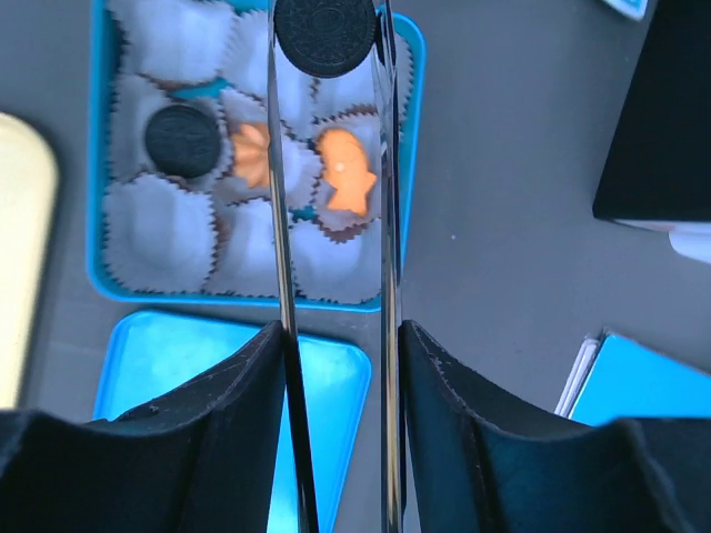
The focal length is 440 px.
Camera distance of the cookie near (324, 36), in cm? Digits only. 13.0
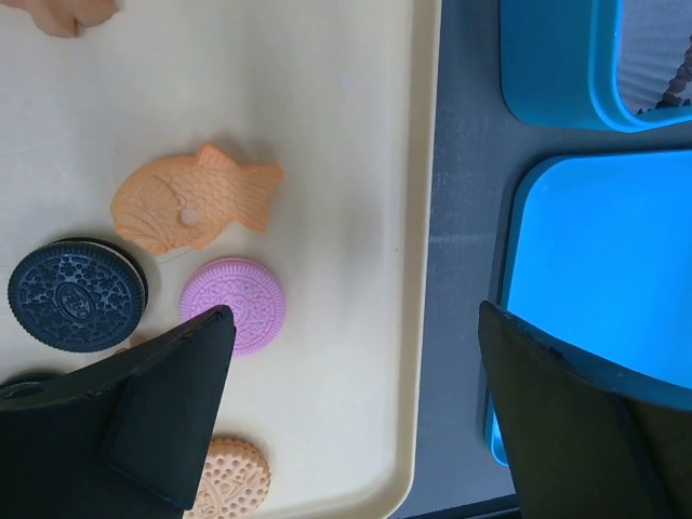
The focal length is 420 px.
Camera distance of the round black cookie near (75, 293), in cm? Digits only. 15.7
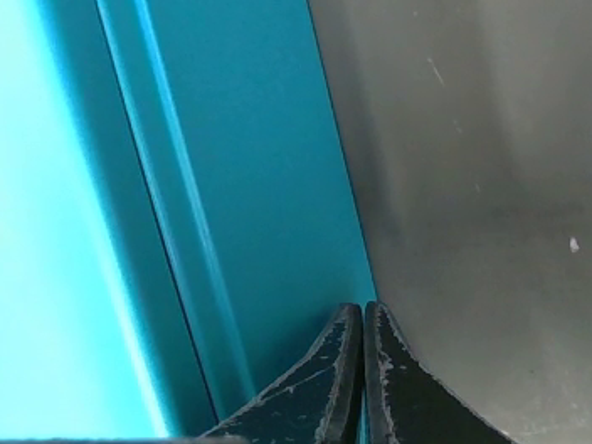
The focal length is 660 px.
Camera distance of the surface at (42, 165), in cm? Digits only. 11.3
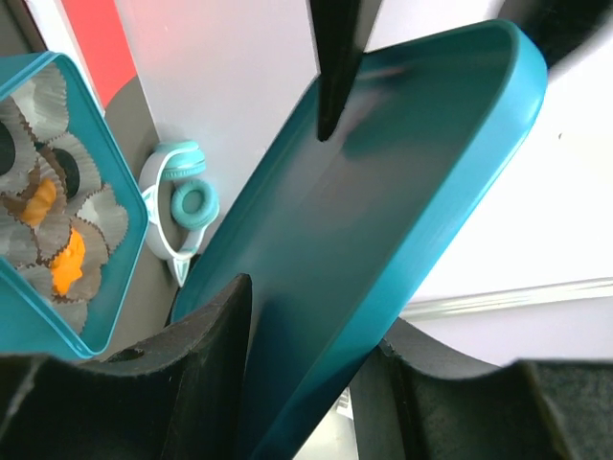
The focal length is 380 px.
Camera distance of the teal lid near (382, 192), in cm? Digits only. 10.9
